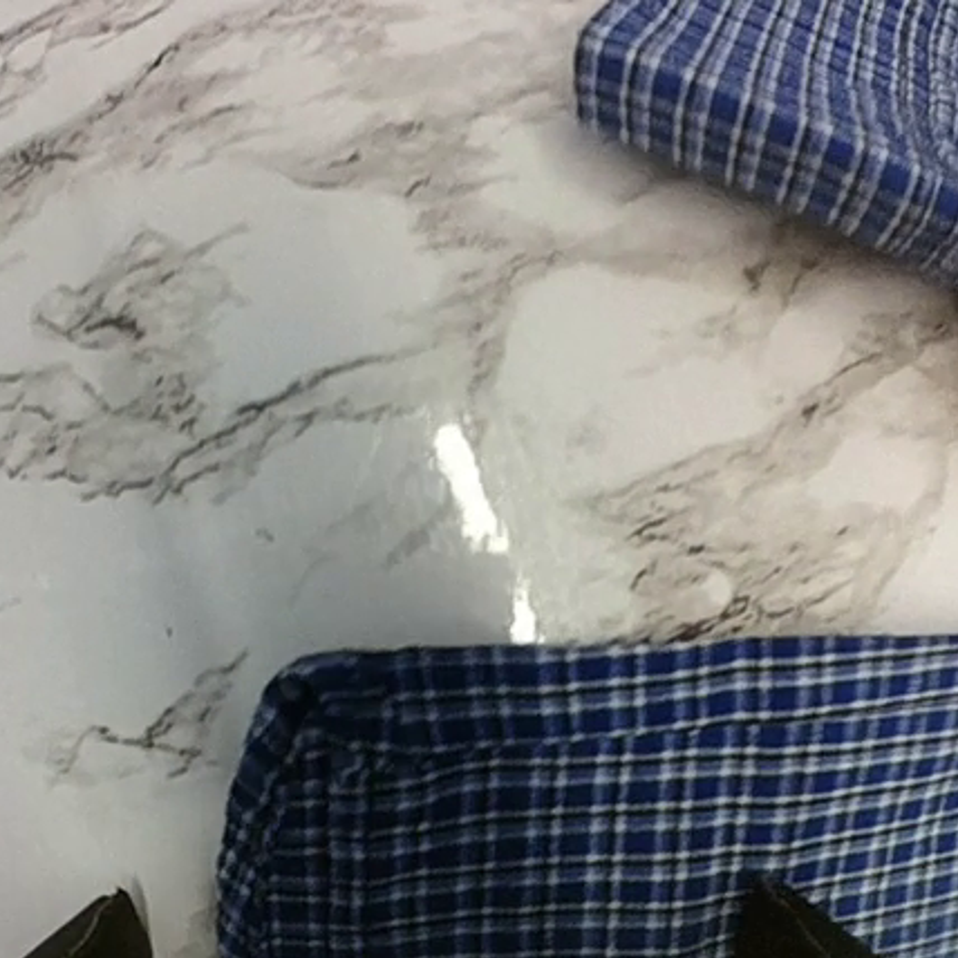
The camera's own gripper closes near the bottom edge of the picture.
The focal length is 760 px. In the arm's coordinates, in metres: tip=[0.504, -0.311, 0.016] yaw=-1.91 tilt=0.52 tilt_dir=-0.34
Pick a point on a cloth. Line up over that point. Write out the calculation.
Cloth: at (954, 133)
Going straight down, the gripper lands at: (442, 939)
Gap right in the image ≈ 0.095 m
Gap up in the image ≈ 0.127 m
Image right, in the arm's axes = (cos(yaw), sin(yaw)) = (cos(-1.91), sin(-1.91)) = (-0.333, -0.943)
Image up, in the arm's axes = (-sin(yaw), cos(yaw)) = (0.943, -0.333)
Move = gap right × image right + gap up × image up = 0.095 × (-0.333, -0.943) + 0.127 × (0.943, -0.333) = (0.088, -0.132) m
Target = tip + move = (0.504, -0.311) + (0.088, -0.132) = (0.592, -0.443) m
Length of the move = √(0.088² + (-0.132)²) = 0.159 m
Lined up already (within 0.02 m)? 0.159 ≥ 0.02, so no
